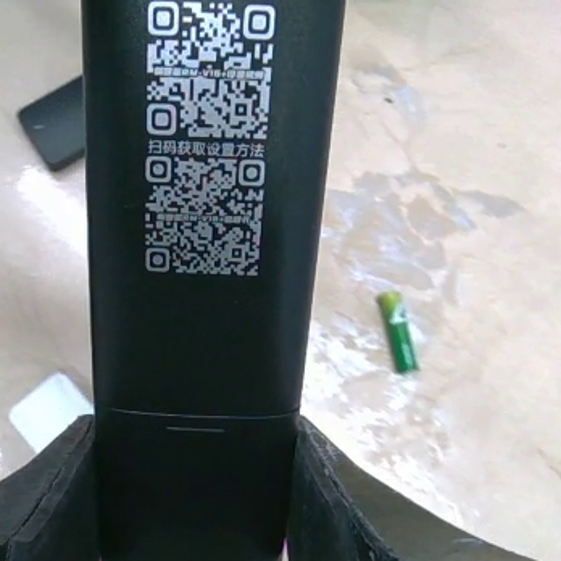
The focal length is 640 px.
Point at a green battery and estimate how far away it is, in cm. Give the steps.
Pixel: (390, 302)
Endpoints: (388, 291), (410, 371)
Size in pixels = √((410 − 388)² + (371 − 291)²) = 83 px
True size ≈ 4.3 cm
Distance from the camera = focal length × true size ÷ size in pixels = 640 × 4.3 ÷ 83 = 33.2 cm
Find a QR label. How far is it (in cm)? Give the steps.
Pixel: (208, 49)
Endpoints: (202, 273), (212, 1)
Size in pixels = √((212 − 202)² + (273 − 1)²) = 272 px
True size ≈ 3.9 cm
Distance from the camera = focal length × true size ÷ size in pixels = 640 × 3.9 ÷ 272 = 9.2 cm
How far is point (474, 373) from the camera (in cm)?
33.7
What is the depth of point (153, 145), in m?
0.095
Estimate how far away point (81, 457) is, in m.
0.114
